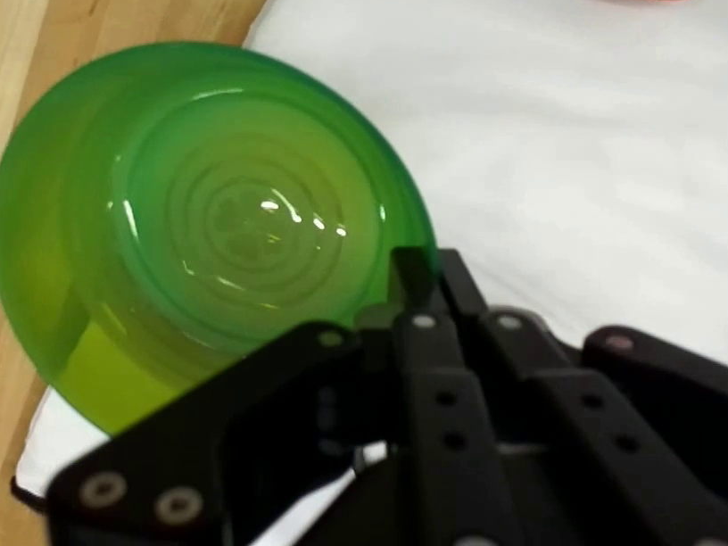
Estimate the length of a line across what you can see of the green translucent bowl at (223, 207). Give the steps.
Actual size ≈ 12.1 cm
Edge pixels: (0, 294), (372, 126)
Apparent size = sqrt((372 - 0)^2 + (294 - 126)^2) = 408 px
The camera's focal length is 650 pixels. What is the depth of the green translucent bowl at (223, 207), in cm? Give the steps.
Depth = focal length * actual size / apparent size = 650 * 12.1 / 408 = 19.3 cm
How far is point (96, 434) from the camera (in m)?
0.386
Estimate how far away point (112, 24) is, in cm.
30.9
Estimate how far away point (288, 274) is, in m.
0.202
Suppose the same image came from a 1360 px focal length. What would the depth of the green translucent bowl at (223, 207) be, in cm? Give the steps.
Depth = focal length * actual size / apparent size = 1360 * 12.1 / 408 = 40.3 cm
